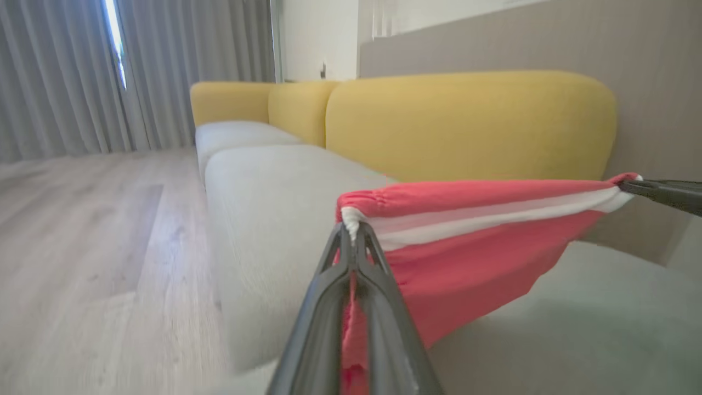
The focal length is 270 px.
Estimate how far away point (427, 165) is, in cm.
81.7
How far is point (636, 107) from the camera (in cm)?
60.9
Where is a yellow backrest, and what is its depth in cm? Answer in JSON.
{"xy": [520, 124], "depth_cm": 57.2}
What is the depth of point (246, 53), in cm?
286.0
